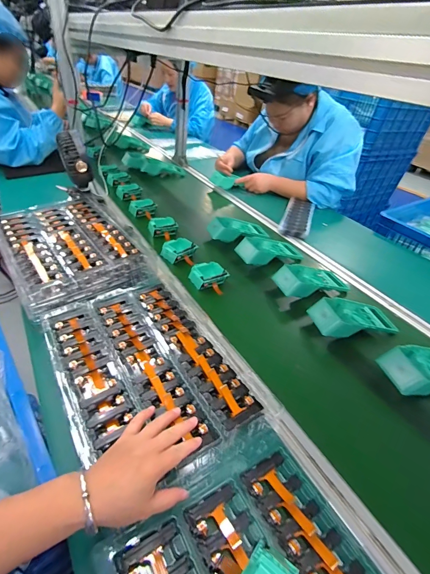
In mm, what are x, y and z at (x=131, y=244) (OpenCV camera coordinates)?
(-197, -100, 702)

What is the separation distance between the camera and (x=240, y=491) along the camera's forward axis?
0.387 meters

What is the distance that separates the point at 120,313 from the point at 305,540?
44.5cm

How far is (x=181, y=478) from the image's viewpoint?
1.270 ft

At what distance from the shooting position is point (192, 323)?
57.8 centimetres

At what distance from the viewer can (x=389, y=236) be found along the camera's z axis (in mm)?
1155

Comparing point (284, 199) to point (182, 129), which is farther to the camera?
point (182, 129)

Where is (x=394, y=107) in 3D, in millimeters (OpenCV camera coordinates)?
(1029, -1037, 1815)

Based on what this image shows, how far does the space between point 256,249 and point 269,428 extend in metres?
0.486

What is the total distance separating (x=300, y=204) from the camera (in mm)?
1175

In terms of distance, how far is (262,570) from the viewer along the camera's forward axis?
223mm

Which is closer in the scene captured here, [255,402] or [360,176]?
[255,402]

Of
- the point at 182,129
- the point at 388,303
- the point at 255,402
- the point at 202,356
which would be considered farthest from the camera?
the point at 182,129

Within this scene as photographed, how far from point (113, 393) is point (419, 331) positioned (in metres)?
0.689

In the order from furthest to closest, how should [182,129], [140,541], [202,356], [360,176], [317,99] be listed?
[360,176] > [182,129] > [317,99] > [202,356] > [140,541]

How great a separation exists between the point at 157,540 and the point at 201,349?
0.870 feet

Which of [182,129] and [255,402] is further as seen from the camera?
[182,129]

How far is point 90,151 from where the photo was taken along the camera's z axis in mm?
1379

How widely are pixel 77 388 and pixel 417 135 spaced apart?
262.8 centimetres

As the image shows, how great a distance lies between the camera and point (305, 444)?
0.468 m

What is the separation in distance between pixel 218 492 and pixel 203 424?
0.082 m

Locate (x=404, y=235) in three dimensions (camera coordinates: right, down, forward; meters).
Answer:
(0.672, -0.183, 1.117)

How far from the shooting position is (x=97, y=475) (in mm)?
324
